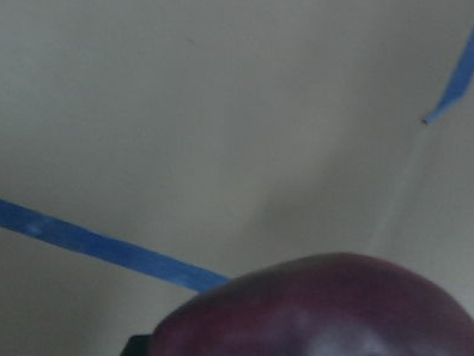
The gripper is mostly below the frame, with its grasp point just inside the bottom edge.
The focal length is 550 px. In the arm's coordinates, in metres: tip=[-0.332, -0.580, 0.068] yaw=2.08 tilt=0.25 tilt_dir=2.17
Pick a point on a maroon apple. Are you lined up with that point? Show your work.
Maroon apple: pixel (341, 342)
Going straight down, the gripper lands at: (318, 346)
Gap right in the picture: about -0.003 m
Gap up in the picture: about 0.014 m
Picture right, in the arm's axes = (cos(yaw), sin(yaw)) = (cos(2.08), sin(2.08)) = (-0.487, 0.873)
Picture up, in the arm's axes = (-sin(yaw), cos(yaw)) = (-0.873, -0.487)
Move = gap right * picture right + gap up * picture up = -0.003 * (-0.487, 0.873) + 0.014 * (-0.873, -0.487) = (-0.011, -0.009) m
New position = tip + move = (-0.332, -0.580) + (-0.011, -0.009) = (-0.343, -0.589) m
Distance to move = sqrt((-0.011)^2 + (-0.009)^2) = 0.014 m
Lined up (within 0.02 m)? 0.014 < 0.02, so yes
